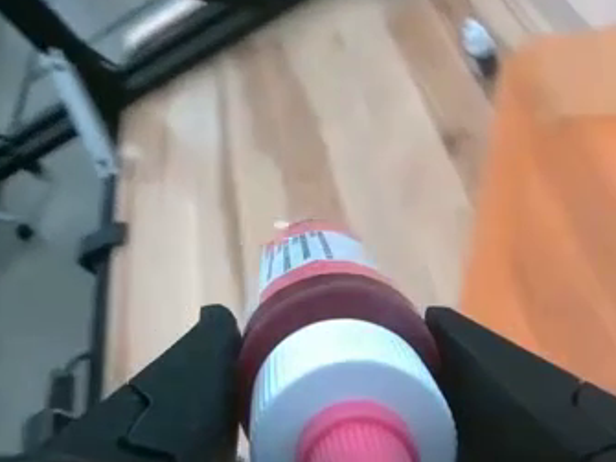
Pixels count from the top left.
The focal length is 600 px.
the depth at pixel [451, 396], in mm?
Approximately 92 mm.

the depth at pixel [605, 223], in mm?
Approximately 366 mm.

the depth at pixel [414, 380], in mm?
Approximately 76 mm.

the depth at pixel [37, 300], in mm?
Approximately 2040 mm.

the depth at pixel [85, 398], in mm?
Approximately 484 mm.

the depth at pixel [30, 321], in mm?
Approximately 1988 mm.

